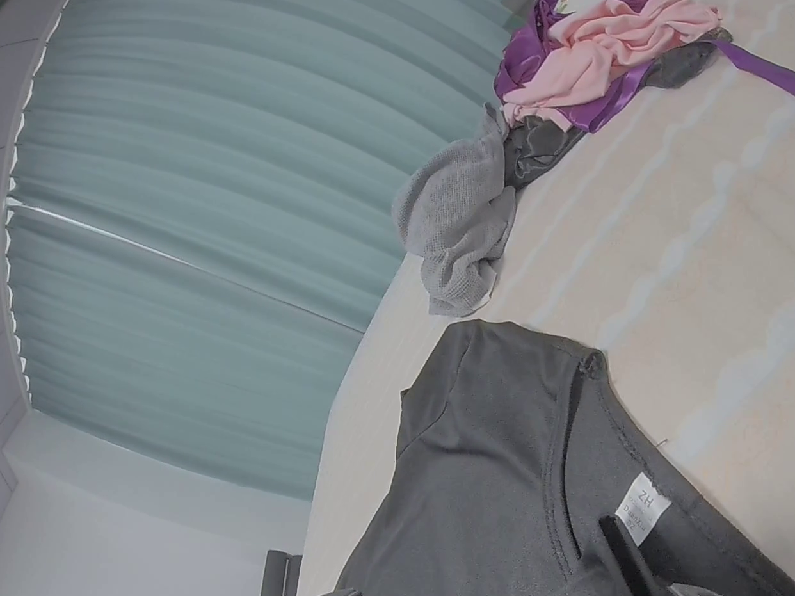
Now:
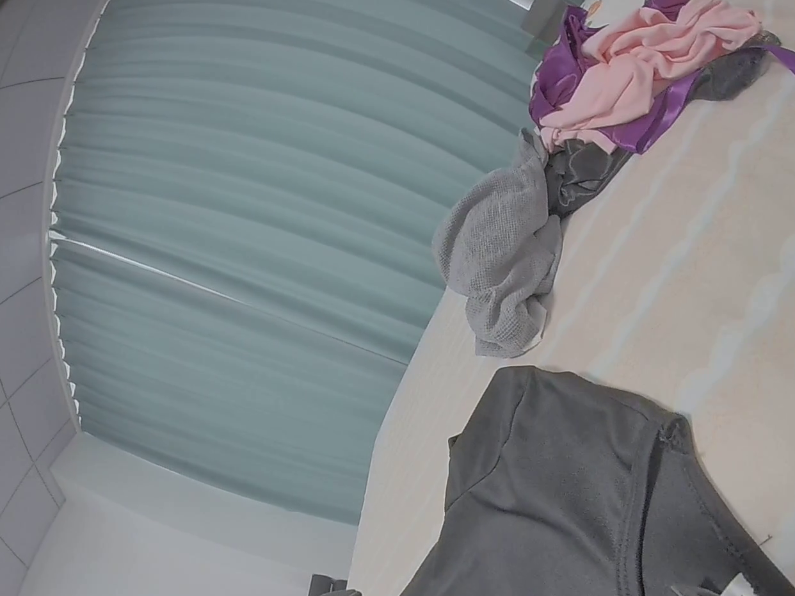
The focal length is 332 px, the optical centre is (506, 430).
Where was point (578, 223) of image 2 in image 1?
[531, 194]
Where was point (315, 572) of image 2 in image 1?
[270, 548]
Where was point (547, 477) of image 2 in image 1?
[487, 414]
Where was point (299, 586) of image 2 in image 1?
[254, 562]
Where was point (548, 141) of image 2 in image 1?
[510, 117]
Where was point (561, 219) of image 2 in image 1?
[516, 191]
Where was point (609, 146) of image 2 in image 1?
[565, 125]
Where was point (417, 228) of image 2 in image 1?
[381, 196]
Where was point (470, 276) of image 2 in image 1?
[426, 238]
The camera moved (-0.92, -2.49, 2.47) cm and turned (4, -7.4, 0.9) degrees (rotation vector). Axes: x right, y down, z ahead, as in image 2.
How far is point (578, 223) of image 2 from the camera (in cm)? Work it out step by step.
Match in image 1: (531, 194)
Lens distortion: too large to triangulate
Estimated depth ~ 31.7 cm
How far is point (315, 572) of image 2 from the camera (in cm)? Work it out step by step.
Match in image 1: (270, 548)
Lens distortion: too large to triangulate
Estimated depth ~ 215.2 cm
